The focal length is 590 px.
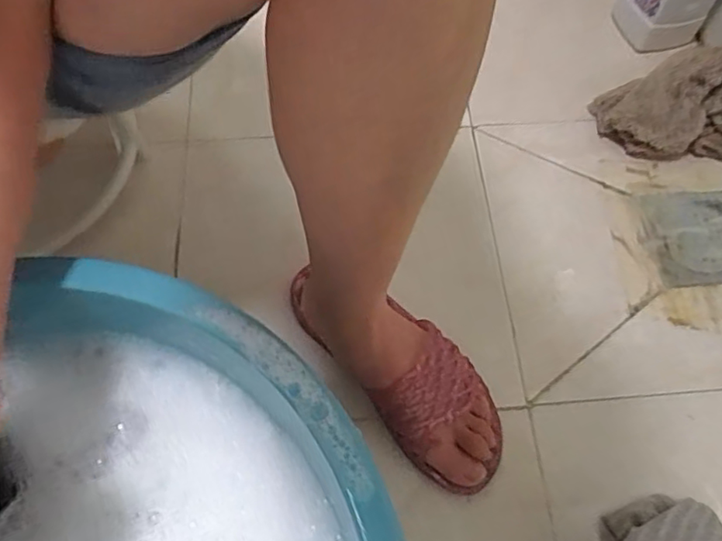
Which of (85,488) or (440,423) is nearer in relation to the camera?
(85,488)

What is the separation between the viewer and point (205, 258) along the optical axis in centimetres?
55.8

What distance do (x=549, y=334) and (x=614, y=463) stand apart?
11.6 centimetres

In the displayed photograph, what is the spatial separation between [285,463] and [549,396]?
9.72 inches

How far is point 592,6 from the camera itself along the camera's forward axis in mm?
696

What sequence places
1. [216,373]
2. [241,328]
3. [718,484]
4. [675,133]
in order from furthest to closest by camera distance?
[675,133]
[718,484]
[216,373]
[241,328]

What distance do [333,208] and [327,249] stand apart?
0.055m

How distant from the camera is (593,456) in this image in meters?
0.468

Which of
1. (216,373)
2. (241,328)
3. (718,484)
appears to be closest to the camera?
(241,328)

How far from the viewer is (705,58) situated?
536mm

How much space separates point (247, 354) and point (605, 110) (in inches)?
18.12

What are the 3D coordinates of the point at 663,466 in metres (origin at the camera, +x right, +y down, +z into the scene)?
(0.235, 0.152, 0.452)

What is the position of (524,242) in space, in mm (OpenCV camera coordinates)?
(156, -26, 559)

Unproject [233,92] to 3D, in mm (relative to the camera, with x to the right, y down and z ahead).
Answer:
(-130, -182, 607)

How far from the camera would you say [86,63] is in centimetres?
30.0

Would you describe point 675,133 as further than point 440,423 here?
Yes

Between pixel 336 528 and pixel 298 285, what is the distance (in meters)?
0.238

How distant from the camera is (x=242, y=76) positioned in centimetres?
60.2

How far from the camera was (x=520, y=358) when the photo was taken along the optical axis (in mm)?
507

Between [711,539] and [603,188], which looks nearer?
[711,539]

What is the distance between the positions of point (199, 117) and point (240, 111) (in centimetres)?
5.6

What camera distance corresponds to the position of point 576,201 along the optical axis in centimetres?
57.0

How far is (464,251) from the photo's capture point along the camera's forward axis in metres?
0.566
